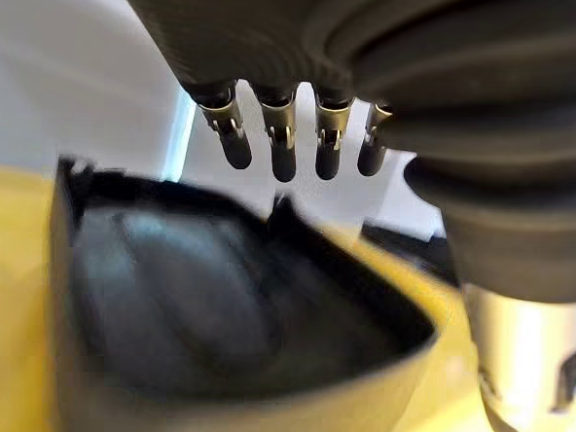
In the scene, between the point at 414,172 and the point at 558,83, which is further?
the point at 414,172

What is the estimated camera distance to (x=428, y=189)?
0.074m

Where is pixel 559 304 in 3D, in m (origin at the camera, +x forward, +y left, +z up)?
(0.068, -0.064, -0.021)

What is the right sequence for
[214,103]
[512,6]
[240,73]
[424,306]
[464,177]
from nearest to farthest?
1. [512,6]
2. [464,177]
3. [240,73]
4. [214,103]
5. [424,306]

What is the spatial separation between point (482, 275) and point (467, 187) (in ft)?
0.084

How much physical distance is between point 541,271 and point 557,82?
0.133ft

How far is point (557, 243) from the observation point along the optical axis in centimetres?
6.0

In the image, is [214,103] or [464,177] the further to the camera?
[214,103]

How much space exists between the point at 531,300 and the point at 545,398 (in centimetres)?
4.4

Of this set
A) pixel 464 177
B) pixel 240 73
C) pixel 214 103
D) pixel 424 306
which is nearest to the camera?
pixel 464 177

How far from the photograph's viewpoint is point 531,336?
0.077 meters

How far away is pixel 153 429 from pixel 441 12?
12.8cm

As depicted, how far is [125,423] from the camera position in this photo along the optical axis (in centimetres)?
9.6

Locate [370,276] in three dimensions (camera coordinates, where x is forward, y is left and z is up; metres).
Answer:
(0.238, -0.066, -0.049)

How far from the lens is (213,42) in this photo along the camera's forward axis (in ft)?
0.253

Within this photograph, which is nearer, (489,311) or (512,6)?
(512,6)

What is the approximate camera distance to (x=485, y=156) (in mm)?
57

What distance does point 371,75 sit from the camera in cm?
6.5

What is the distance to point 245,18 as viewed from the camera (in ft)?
0.217

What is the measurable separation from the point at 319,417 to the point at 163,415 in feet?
0.198

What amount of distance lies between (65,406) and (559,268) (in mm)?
167

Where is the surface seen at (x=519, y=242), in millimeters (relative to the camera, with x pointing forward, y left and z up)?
(64, -50, -6)

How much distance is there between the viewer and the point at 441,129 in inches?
2.37
